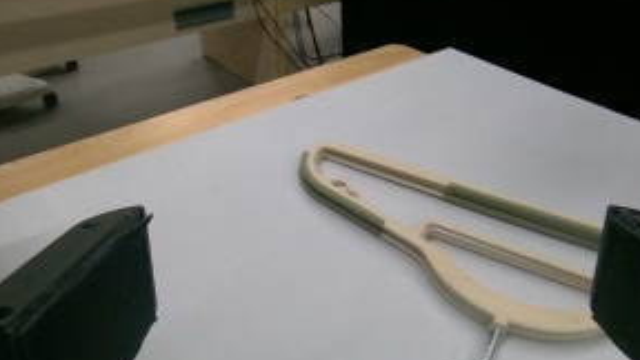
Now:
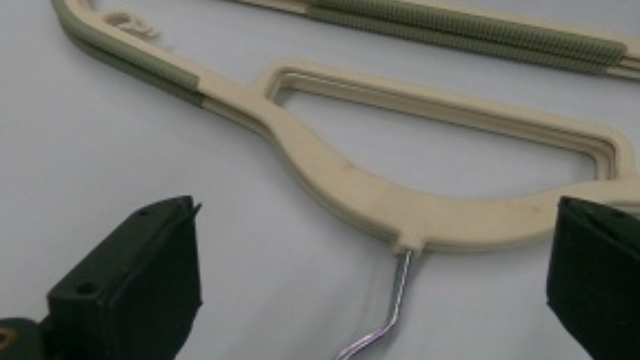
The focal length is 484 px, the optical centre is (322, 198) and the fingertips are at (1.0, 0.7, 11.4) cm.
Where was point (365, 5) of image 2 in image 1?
[480, 197]
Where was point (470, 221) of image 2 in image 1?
[535, 318]
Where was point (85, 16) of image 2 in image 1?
[320, 179]
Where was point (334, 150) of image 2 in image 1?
[458, 268]
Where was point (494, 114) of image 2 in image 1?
[552, 266]
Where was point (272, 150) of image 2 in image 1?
[420, 266]
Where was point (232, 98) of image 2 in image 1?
[402, 234]
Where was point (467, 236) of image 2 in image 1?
[533, 324]
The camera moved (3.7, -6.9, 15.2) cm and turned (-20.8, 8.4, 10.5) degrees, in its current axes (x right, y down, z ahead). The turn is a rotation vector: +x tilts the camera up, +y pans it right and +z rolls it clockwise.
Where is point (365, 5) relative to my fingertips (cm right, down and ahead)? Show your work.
Same point in image 1: (480, 197)
Lens distortion: small
Without the rotation = (480, 197) rotated by (20.8, -8.4, -10.5) degrees = (394, -7)
Parallax in x = 394 - 365 = 29 px
Pixels from centre = 394 - 322 = 72 px
Depth = (focal length * move right - pixels from centre * move ahead) / parallax = (484 * 3.7 - 72 * 15.2) / 29 = (1790.8 - 1094.4) / 29 = 696.4 / 29 = 24.0 cm
Right of the camera = (x - centre x) * depth / focal length = (365 - 322) * 24.0 / 484 = 2.1 cm
Down from the camera = (y - centre y) * depth / focal length = (5 - 198) * 24.0 / 484 = -9.6 cm
Offset = (right, down, depth) - fingertips = (2.1, -9.6, 24.0) - (1.0, 0.7, 11.4) = (1.1, -10.3, 12.6) cm
Would the fingertips close on that exact spot? no
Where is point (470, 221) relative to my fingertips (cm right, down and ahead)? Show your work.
Same point in image 1: (535, 318)
Lens distortion: small
Without the rotation = (535, 318) rotated by (20.8, -8.4, -10.5) degrees = (454, 107)
Parallax in y = 107 - 221 = -114 px
Pixels from centre = 107 - 198 = -91 px
Depth = (focal length * move down - pixels from centre * move ahead) / parallax = (484 * (-6.9) - (-91) * 15.2) / (-114) = (-3339.6 - (-1383.2)) / (-114) = -1956.4 / (-114) = 17.2 cm
Right of the camera = (x - centre x) * depth / focal length = (470 - 322) * 17.2 / 484 = 5.3 cm
Down from the camera = (y - centre y) * depth / focal length = (221 - 198) * 17.2 / 484 = 0.8 cm
Offset = (right, down, depth) - fingertips = (5.3, 0.8, 17.2) - (1.0, 0.7, 11.4) = (4.3, 0.1, 5.8) cm
Would the fingertips close on that exact spot? no
